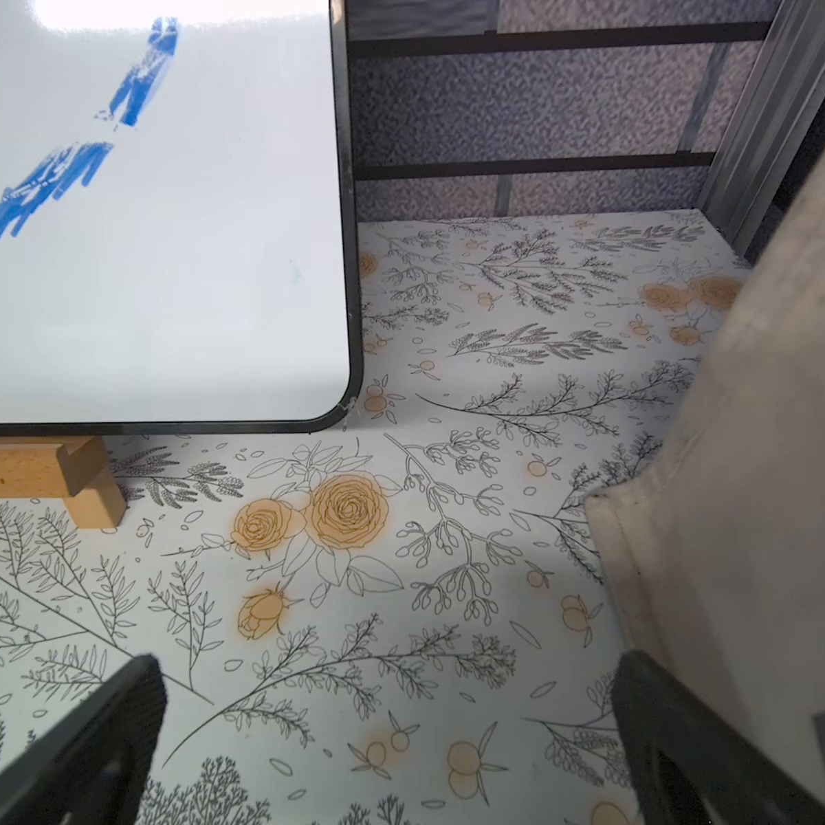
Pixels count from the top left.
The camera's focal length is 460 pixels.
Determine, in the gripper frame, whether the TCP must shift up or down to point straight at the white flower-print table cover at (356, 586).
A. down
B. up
A
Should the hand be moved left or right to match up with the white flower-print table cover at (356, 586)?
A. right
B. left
B
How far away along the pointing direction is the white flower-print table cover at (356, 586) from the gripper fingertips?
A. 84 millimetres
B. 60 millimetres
A
